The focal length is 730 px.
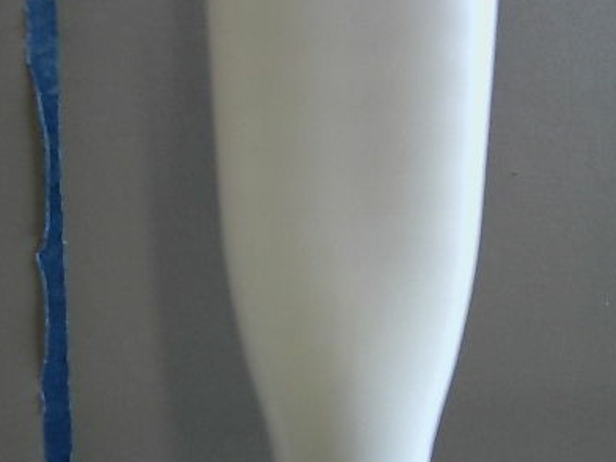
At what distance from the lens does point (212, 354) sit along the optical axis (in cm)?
26.5

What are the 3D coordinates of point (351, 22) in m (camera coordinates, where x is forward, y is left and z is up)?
(0.142, -0.008, 0.041)

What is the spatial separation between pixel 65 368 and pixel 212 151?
3.75 inches

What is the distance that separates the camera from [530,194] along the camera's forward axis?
264 millimetres

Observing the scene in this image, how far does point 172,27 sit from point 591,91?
14.7 centimetres

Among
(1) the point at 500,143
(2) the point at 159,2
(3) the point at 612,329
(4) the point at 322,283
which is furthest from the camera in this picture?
(3) the point at 612,329

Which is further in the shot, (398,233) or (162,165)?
(162,165)

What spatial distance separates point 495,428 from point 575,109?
0.123 meters

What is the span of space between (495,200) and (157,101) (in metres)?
0.124

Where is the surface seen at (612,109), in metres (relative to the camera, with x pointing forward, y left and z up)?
(0.260, -0.107, 0.043)

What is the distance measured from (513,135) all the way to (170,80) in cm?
12.0

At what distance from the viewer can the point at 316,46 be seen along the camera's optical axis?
141mm

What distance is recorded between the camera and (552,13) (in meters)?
0.249

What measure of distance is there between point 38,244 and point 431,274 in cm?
15.5

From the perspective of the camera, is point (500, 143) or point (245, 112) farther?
point (500, 143)

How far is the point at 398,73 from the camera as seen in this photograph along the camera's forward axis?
0.145 meters

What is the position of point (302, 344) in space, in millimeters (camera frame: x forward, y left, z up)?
(139, 1, -22)

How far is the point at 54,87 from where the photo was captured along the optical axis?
235 mm

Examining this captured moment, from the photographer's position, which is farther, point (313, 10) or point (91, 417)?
point (91, 417)

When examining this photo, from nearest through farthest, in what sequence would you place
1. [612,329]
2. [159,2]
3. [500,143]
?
[159,2], [500,143], [612,329]

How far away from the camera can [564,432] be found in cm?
29.0

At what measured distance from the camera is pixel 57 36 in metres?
0.231

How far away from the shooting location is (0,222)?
0.244 metres
